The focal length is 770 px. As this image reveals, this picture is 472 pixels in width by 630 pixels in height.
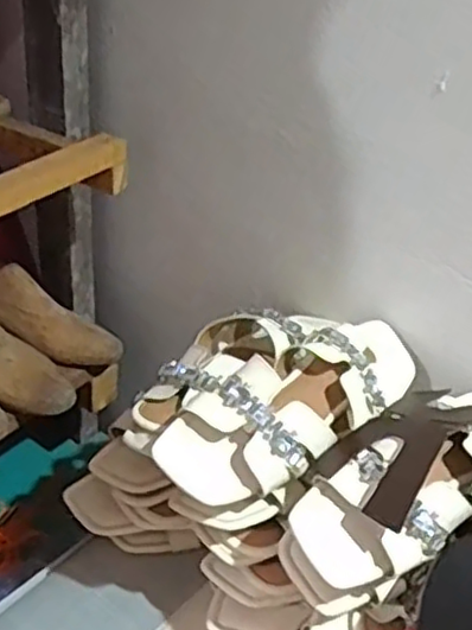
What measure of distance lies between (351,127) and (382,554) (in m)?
0.363

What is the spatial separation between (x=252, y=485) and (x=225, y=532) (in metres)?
0.062

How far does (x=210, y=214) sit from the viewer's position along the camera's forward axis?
857mm

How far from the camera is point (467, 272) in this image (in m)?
0.659

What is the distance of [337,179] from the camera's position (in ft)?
2.366

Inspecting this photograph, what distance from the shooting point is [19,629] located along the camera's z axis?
63.7 cm

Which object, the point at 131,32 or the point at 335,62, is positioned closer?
the point at 335,62

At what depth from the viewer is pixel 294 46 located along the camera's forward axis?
690 millimetres

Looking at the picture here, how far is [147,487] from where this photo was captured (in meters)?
0.669

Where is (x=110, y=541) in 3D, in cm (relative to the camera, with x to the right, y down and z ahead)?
(-11.9, 21.5, 71.9)

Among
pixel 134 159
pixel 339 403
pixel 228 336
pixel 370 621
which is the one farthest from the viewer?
pixel 134 159

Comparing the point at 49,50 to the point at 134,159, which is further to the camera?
the point at 134,159

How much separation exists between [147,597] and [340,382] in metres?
0.275

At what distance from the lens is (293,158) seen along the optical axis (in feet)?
2.435

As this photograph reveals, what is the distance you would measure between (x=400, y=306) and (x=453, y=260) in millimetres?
72

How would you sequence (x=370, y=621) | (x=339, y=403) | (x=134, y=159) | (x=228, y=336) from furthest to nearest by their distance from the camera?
(x=134, y=159)
(x=228, y=336)
(x=339, y=403)
(x=370, y=621)

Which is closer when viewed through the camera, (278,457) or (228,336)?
(278,457)

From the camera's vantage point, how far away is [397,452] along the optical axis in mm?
573

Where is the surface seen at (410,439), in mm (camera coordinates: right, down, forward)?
(129, 92, 571)

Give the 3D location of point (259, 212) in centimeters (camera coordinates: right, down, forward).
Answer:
(2.3, -10.4, 80.3)

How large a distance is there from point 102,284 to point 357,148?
1.317 ft

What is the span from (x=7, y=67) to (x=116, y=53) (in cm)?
20.3

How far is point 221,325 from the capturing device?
0.733 metres
